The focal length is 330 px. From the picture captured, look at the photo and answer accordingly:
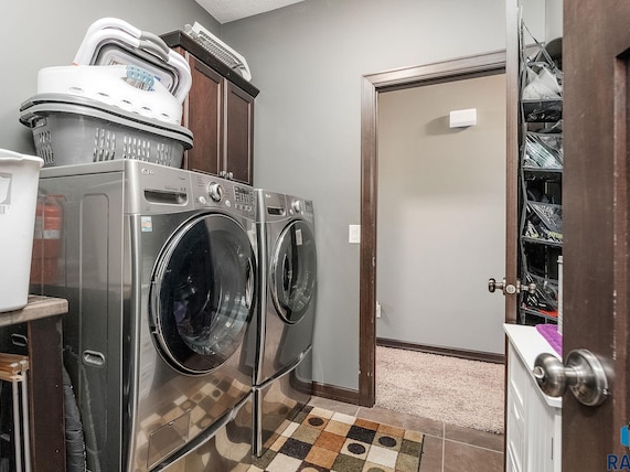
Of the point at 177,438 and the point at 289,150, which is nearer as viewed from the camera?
the point at 177,438

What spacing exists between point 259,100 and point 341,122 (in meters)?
0.69

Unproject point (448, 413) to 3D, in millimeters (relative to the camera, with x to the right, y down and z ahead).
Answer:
(840, 1120, 2132)

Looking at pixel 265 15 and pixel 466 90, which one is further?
pixel 466 90

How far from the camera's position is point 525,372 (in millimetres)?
1021

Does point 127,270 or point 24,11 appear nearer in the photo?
point 127,270

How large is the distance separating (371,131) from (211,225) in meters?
1.37

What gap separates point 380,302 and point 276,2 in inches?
106

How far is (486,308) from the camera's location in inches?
117

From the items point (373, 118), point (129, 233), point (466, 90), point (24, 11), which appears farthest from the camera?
point (466, 90)

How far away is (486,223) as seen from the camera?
9.69 feet

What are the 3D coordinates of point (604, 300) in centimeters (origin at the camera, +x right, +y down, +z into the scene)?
(38, 9, 45)

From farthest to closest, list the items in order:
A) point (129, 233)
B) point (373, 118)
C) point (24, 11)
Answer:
1. point (373, 118)
2. point (24, 11)
3. point (129, 233)

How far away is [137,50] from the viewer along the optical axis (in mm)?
1319

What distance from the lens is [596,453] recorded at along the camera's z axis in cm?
46

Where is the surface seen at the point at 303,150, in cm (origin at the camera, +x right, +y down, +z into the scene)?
(-8, -61, 238)

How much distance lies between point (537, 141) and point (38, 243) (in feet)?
6.53

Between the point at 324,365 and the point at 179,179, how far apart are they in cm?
170

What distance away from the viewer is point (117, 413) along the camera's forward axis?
1016mm

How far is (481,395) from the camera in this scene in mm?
2380

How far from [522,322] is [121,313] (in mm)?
1510

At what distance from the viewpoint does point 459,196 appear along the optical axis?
3053mm

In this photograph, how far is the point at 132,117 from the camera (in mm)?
1245
